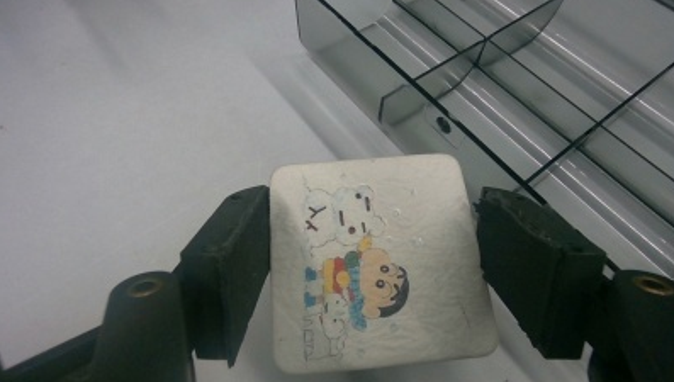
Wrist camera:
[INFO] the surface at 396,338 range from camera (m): 0.08
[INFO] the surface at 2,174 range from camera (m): 0.16
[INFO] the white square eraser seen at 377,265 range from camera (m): 0.09
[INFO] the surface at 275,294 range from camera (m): 0.09
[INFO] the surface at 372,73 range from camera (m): 0.14
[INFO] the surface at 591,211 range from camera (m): 0.15
